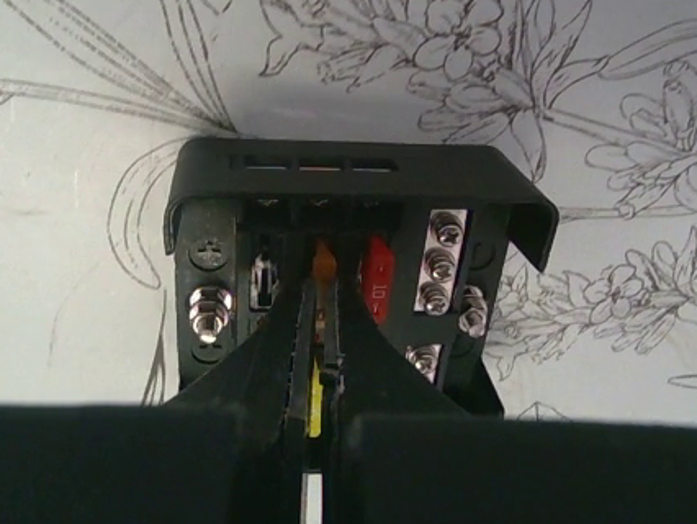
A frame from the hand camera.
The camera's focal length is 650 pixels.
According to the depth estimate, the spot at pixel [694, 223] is 0.198 m from the camera.
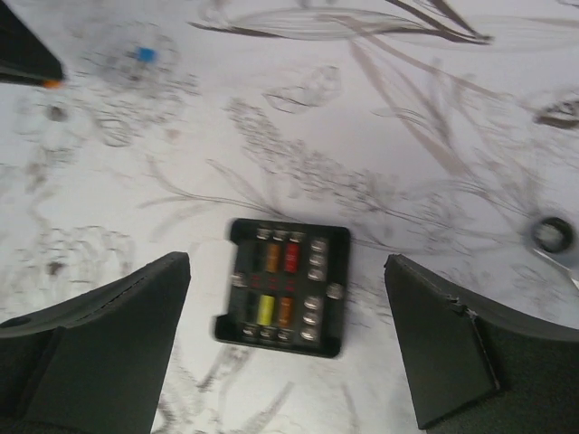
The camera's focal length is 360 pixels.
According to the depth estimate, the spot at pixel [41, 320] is 0.076 m from the camera.
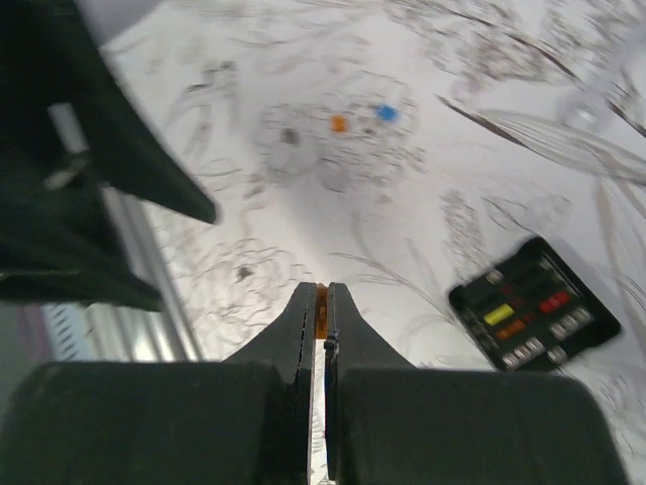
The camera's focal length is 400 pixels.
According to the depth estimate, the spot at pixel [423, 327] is 0.333 m from the camera.
